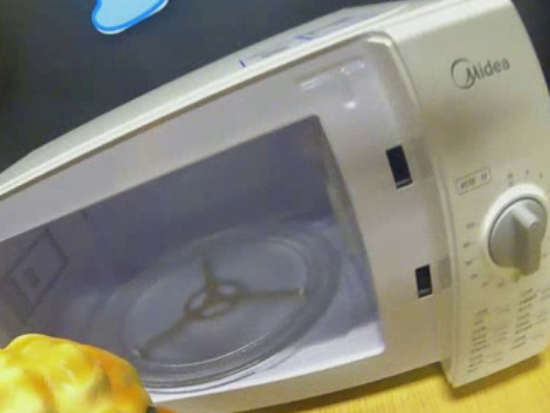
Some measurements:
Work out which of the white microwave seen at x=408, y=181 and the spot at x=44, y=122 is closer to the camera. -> The white microwave seen at x=408, y=181
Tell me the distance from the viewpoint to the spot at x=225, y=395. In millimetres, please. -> Approximately 277 mm
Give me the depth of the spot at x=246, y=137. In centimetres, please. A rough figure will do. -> Approximately 19 cm
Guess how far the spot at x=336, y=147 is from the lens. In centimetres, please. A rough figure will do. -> Approximately 21 cm
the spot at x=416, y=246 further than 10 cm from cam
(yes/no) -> Yes
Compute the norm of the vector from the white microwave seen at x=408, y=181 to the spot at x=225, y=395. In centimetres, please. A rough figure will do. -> Approximately 19 cm
